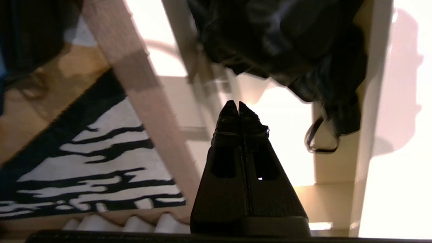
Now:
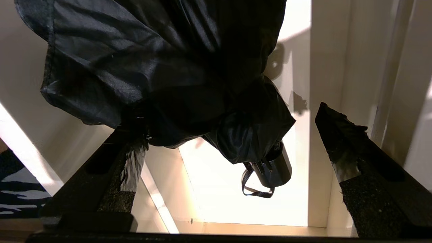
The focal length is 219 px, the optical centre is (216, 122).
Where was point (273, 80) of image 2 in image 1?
hidden
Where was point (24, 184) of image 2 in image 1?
[39, 182]
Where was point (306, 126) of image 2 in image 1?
hidden
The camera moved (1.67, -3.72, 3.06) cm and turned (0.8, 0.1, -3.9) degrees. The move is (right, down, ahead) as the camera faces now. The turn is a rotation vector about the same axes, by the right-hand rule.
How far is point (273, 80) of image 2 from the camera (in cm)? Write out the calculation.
Match in image 1: hidden, so can't triangulate
Estimated depth ≈ 21.0 cm
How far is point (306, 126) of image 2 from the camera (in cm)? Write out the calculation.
Match in image 1: hidden, so can't triangulate
Estimated depth ≈ 23.1 cm
